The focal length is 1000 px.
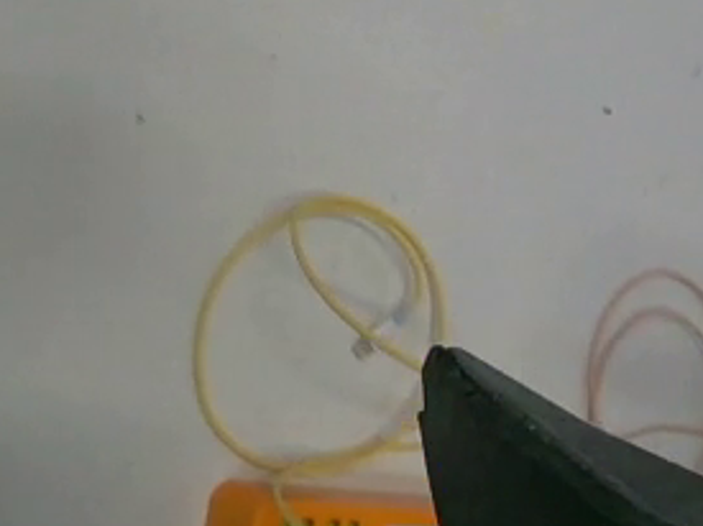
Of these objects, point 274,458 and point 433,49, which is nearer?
point 274,458

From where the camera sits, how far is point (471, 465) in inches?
5.11

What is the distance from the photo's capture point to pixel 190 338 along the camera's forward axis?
374 mm

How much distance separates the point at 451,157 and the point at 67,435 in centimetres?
21.1

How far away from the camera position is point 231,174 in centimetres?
38.3

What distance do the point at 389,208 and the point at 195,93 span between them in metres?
0.105

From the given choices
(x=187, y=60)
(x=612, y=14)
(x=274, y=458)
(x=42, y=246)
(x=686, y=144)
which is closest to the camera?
(x=42, y=246)

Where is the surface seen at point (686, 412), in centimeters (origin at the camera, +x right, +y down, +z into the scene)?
(17.4, 7.9, 56.9)

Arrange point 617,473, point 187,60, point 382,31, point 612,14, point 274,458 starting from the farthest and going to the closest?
point 612,14 → point 382,31 → point 274,458 → point 187,60 → point 617,473

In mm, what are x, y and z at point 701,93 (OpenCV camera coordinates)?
(183, -91, 569)

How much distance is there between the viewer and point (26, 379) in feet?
1.092

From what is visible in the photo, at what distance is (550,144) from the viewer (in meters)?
0.496

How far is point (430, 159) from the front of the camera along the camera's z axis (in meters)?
0.449

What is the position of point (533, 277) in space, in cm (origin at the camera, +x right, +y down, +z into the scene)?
(8.3, 0.6, 49.1)

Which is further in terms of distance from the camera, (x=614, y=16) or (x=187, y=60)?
(x=614, y=16)

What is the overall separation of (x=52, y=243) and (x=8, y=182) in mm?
26

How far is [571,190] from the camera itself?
0.506 metres

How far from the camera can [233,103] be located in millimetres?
383

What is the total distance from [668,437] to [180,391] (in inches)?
11.73

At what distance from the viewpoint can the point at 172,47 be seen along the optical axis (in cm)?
36.5

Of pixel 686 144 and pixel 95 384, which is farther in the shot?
pixel 686 144

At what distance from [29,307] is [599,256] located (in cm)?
29.8

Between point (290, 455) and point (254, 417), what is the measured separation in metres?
0.024
